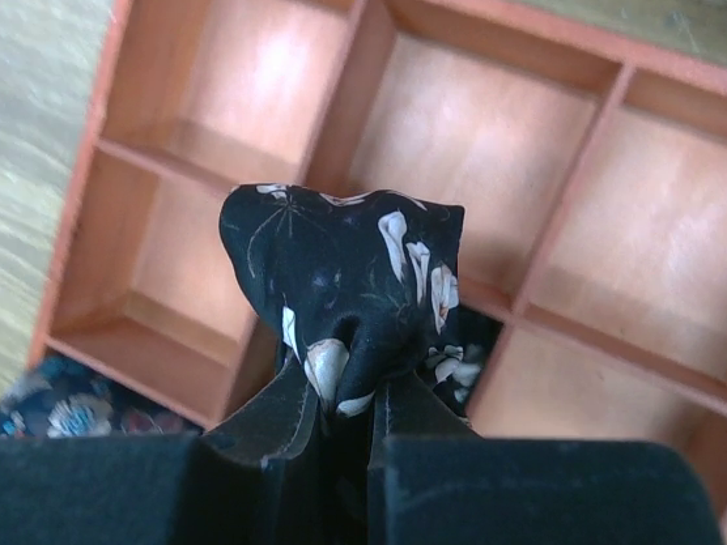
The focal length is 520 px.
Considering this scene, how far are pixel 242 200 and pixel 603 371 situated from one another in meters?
0.16

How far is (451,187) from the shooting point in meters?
0.21

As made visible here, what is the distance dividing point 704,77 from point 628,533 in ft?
0.51

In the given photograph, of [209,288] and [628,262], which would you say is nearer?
[628,262]

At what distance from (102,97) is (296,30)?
81mm

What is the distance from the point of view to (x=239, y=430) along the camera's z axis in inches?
3.19

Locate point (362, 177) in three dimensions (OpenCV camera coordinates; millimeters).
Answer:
(0, -40, 217)

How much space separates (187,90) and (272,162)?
0.173 feet

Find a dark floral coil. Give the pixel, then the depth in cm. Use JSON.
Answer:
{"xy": [63, 407], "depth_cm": 19.5}

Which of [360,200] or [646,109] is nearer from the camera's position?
[360,200]

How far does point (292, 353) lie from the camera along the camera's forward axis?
115 millimetres

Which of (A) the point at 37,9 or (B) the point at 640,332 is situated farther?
(A) the point at 37,9

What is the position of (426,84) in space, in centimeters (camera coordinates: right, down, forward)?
(2.5, -7.5, 20.5)

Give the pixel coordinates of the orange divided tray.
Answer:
(572, 211)

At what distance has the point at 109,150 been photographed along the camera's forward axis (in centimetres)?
19.6

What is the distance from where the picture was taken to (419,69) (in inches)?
8.08

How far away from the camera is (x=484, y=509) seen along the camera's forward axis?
3.1cm

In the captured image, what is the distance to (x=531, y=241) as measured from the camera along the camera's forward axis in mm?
202

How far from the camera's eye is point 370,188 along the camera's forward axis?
21.7cm
